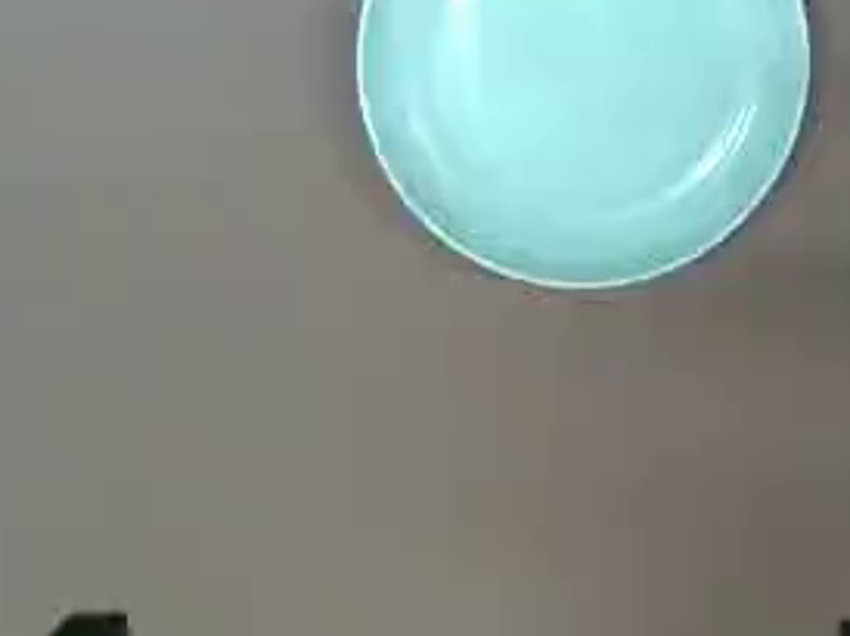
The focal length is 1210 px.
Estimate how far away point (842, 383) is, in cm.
58.7
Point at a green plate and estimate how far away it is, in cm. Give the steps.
Location: (581, 41)
Opposite edges: (358, 60), (808, 60)
Apparent size = 808 - 358 = 450 px
True size: about 20.0 cm
Depth = focal length * true size / apparent size = 1210 * 20.0 / 450 = 53.8 cm
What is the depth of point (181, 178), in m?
0.57
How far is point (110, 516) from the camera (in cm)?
60.6
